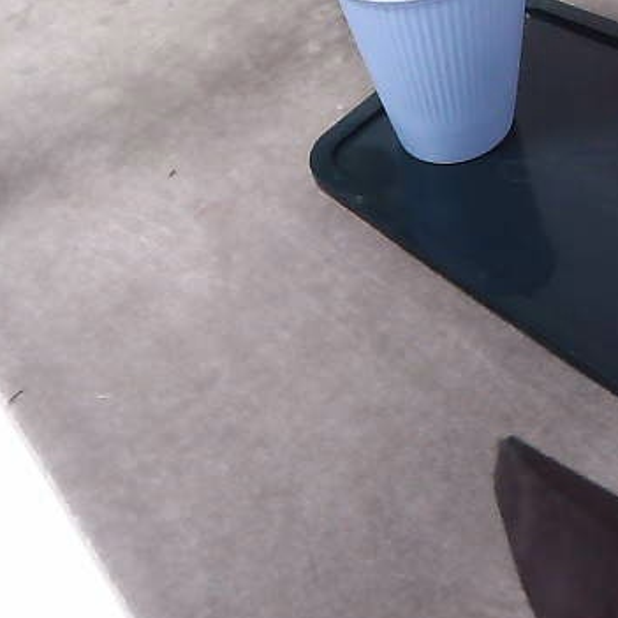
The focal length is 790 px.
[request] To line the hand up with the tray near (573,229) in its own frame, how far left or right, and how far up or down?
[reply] Right by 150 mm, down by 33 mm.
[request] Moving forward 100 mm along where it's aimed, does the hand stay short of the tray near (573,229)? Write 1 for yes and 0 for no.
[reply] 1
